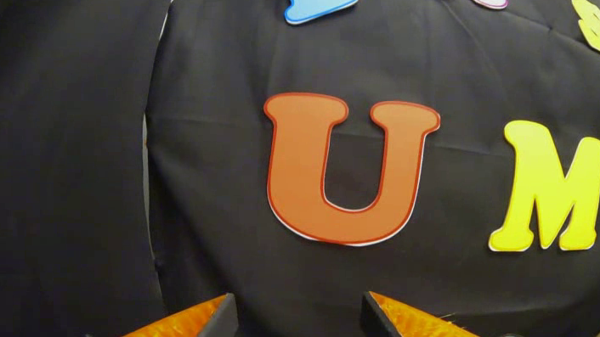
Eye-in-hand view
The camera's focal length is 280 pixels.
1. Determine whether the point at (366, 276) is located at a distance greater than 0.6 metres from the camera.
No
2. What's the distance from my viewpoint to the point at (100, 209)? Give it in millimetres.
The depth is 394 millimetres.
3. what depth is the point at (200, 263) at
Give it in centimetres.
Close to 49 centimetres.
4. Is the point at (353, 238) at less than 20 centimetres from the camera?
No
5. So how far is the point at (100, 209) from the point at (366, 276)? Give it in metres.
Around 0.50 metres.
